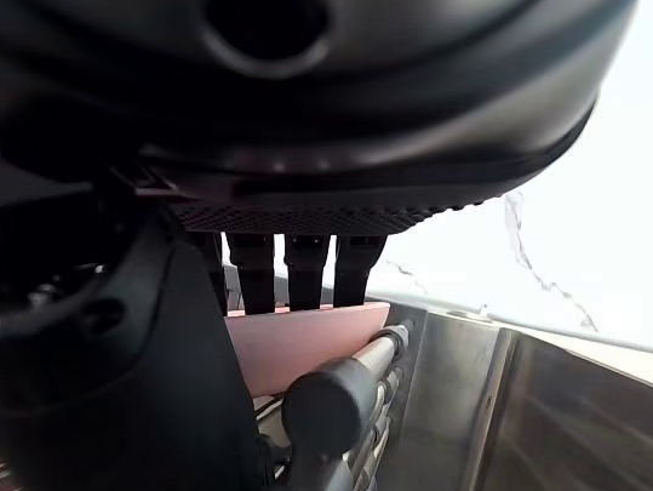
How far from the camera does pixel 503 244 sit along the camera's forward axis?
36.9cm

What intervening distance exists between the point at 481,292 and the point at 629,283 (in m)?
0.12

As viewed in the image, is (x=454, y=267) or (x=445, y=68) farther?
(x=454, y=267)

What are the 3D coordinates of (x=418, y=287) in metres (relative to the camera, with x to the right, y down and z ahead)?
(0.099, 0.046, 0.396)

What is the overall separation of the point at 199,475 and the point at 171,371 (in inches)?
0.72

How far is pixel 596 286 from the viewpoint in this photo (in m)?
0.34

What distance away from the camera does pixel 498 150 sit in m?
0.06

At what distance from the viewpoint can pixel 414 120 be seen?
5.6cm

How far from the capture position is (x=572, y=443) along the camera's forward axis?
0.14 m

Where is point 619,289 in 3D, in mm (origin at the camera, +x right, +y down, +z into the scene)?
(259, 39, 335)

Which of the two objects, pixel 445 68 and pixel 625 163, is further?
pixel 625 163

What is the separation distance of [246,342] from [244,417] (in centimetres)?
4.2

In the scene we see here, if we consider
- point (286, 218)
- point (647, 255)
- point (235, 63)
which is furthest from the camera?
point (647, 255)

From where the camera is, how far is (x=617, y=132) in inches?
13.32

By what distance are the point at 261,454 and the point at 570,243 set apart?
1.215ft

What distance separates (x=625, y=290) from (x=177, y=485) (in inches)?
15.71

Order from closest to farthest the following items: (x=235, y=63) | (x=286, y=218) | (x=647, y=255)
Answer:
(x=235, y=63) < (x=286, y=218) < (x=647, y=255)

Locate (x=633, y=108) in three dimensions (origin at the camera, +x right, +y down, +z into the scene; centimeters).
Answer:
(26.4, -11.8, 33.5)

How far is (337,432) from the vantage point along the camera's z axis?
6.6cm

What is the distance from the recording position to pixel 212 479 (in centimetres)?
5.8

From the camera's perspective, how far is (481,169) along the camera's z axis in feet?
0.22

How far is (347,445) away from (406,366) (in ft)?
0.59

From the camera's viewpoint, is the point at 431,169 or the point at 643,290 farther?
the point at 643,290
